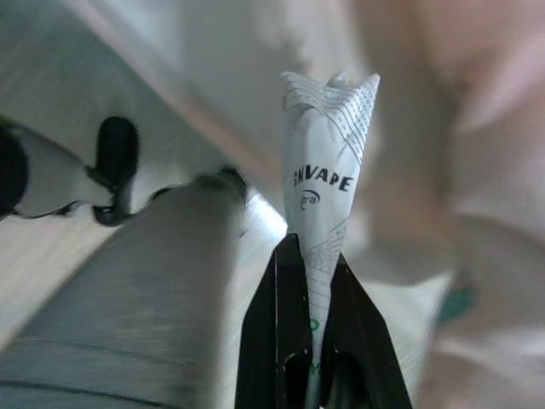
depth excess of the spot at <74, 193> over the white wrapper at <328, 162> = 35.3 centimetres.
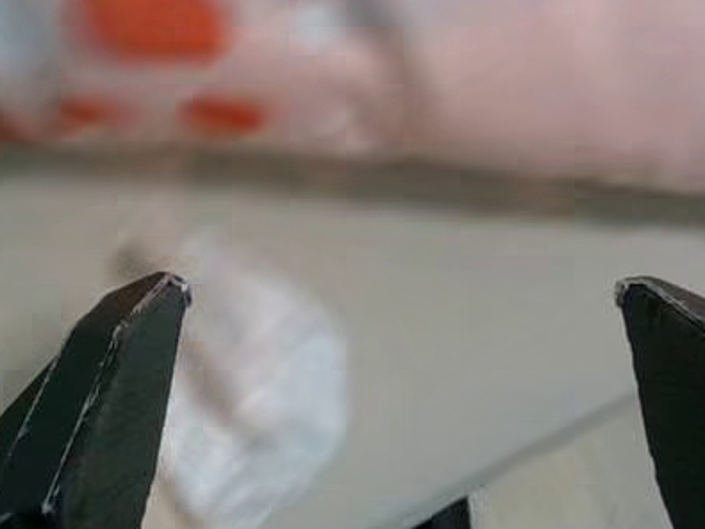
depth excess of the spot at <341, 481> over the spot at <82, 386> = 21.3 centimetres.
